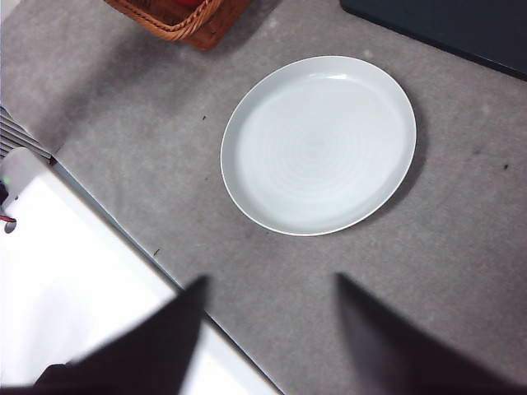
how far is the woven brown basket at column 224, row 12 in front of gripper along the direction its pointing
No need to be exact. about 37 cm
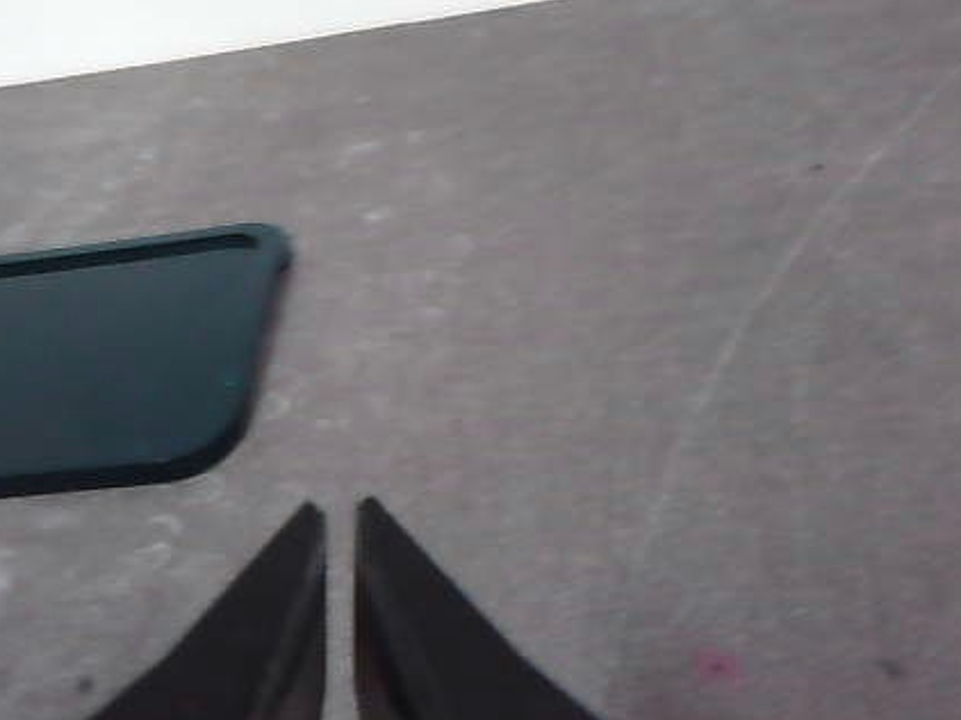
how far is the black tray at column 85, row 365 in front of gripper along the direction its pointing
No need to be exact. about 25 cm
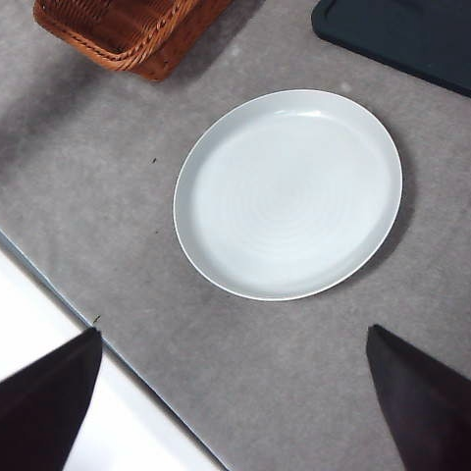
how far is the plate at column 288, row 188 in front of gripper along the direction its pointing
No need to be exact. about 25 cm
